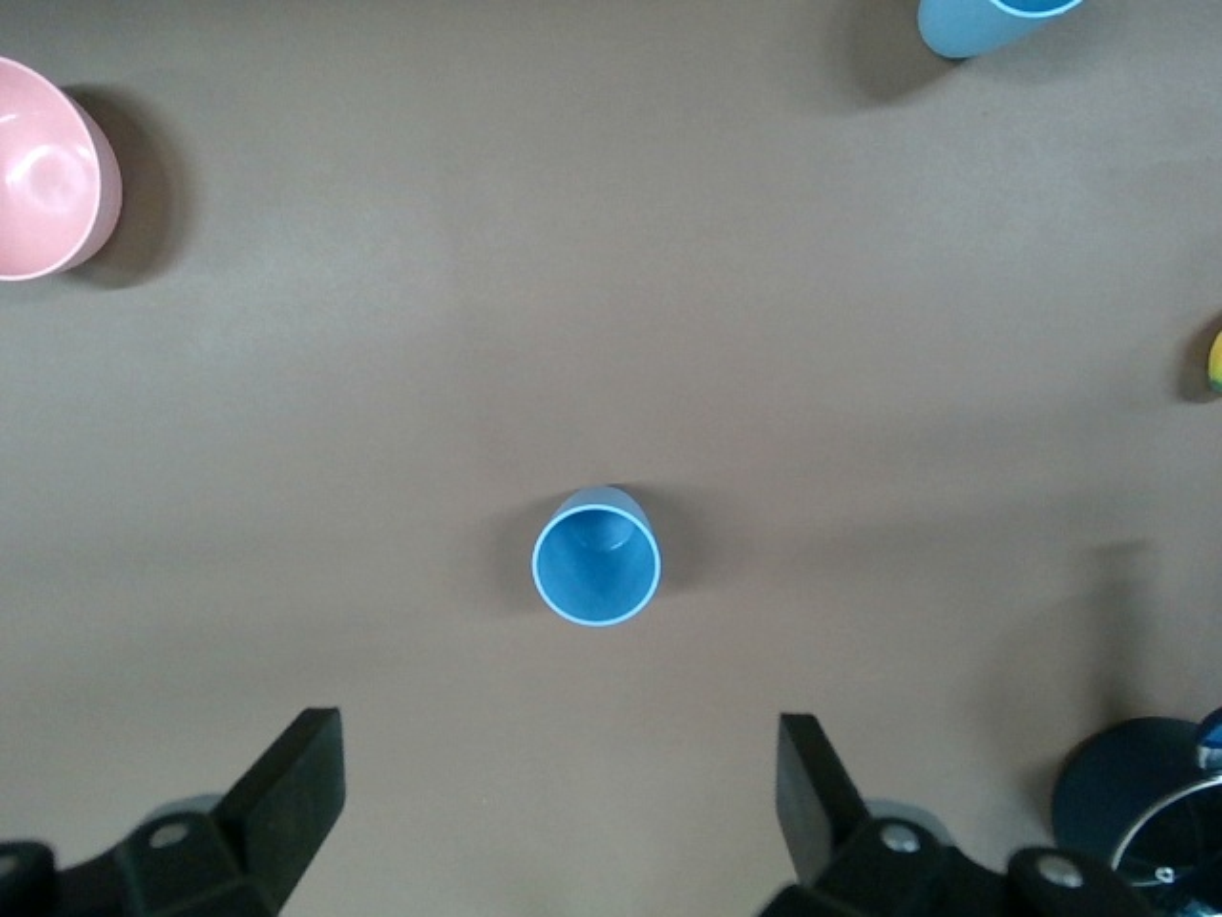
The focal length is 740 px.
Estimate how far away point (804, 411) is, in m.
0.53
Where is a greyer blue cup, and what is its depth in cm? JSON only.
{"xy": [596, 562], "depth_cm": 53.1}
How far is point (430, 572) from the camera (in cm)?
56.6
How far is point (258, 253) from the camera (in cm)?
52.1
